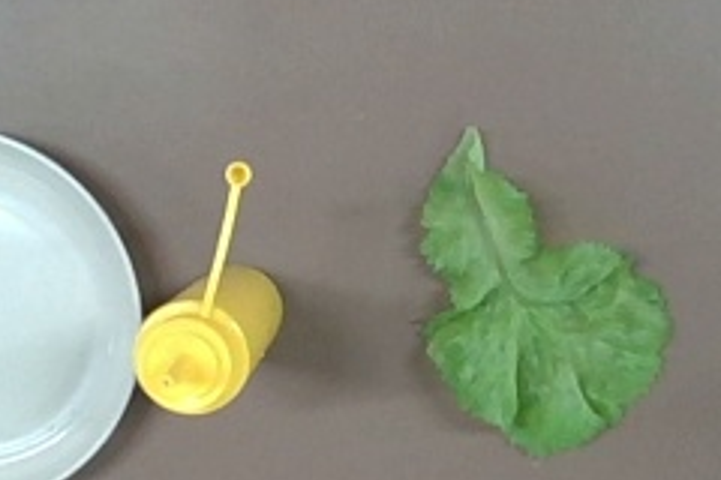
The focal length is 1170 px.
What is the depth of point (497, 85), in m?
0.59
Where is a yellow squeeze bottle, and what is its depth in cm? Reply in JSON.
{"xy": [202, 343], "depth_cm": 45.8}
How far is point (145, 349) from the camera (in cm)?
46.1
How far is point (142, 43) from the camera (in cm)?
59.1
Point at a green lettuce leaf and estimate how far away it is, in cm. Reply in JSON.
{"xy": [551, 334], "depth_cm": 60.2}
